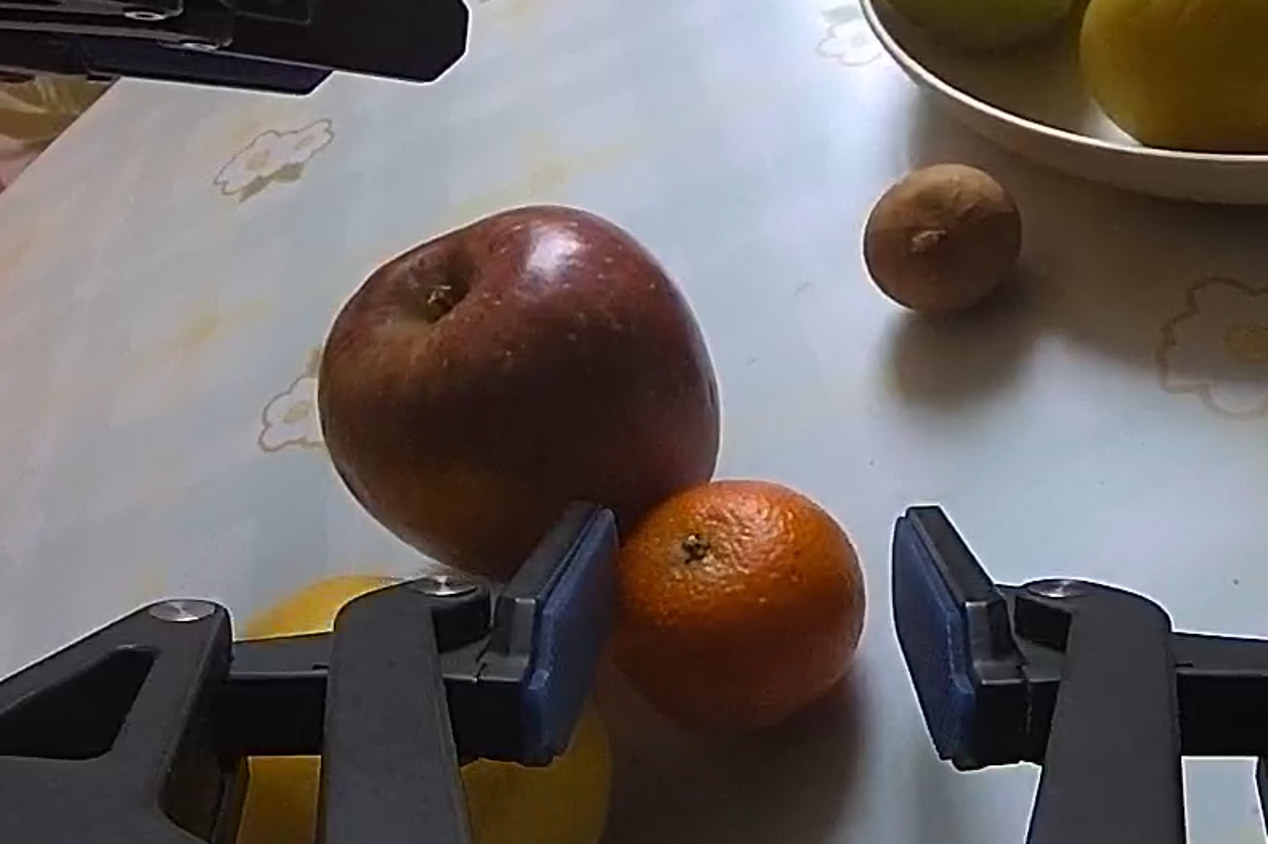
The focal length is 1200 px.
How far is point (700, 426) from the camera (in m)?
0.187
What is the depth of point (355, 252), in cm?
31.1
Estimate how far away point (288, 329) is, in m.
0.294
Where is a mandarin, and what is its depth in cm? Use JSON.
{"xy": [734, 604], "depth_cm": 13.3}
